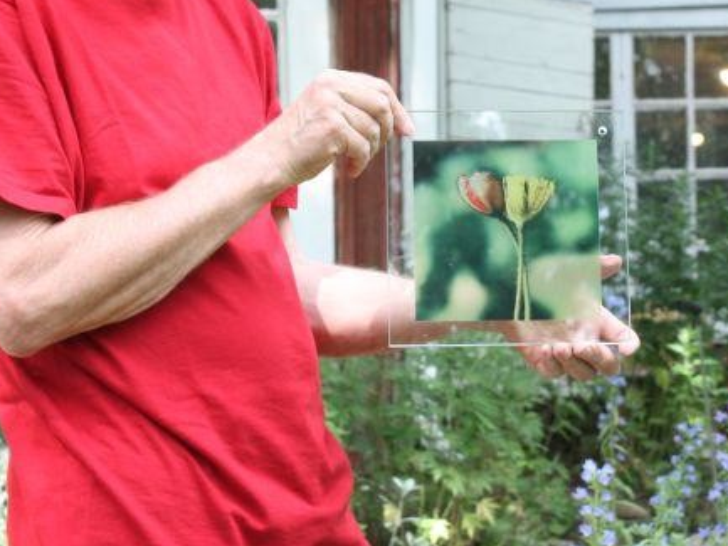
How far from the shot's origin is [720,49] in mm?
8973

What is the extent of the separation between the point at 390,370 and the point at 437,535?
30.8 inches

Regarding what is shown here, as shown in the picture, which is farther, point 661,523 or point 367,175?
point 367,175

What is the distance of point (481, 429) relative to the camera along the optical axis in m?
5.75

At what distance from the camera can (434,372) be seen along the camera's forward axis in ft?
19.6

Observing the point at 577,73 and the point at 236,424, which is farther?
the point at 577,73

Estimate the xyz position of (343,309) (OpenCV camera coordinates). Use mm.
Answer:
(-22, 40, 2058)

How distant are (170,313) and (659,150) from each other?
745 cm

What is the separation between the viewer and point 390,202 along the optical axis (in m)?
2.20

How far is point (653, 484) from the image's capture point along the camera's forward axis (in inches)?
265

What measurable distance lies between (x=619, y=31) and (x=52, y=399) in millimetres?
7579

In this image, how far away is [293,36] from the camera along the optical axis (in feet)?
24.2

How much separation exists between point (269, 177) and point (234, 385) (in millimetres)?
215

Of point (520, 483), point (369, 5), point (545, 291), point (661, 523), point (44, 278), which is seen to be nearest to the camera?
point (44, 278)

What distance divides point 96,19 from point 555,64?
669cm

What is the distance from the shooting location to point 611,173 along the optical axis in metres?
1.99

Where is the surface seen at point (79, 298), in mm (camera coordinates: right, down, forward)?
(-236, 20, 1580)

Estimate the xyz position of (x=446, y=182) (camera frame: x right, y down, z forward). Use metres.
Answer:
(0.08, -0.09, 1.91)

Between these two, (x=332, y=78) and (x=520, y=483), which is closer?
(x=332, y=78)

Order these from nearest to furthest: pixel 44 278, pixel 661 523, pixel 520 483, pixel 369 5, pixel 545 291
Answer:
1. pixel 44 278
2. pixel 545 291
3. pixel 661 523
4. pixel 520 483
5. pixel 369 5

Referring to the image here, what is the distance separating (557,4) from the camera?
327 inches

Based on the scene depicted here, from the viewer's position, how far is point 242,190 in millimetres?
1614

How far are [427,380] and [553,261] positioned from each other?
4.03 m
